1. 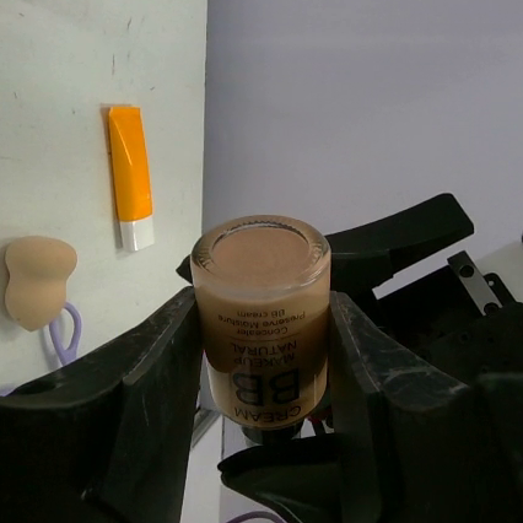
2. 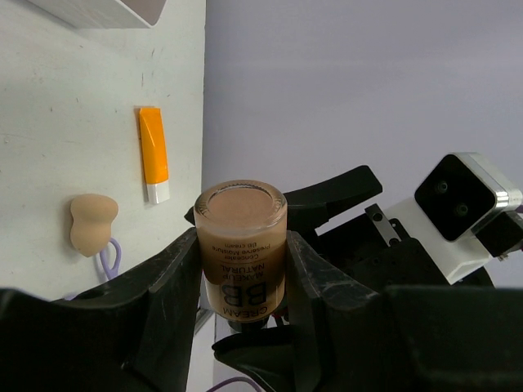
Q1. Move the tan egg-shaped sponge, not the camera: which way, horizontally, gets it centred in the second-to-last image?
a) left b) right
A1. b) right

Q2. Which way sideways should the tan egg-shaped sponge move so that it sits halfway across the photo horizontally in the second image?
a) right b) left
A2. a) right

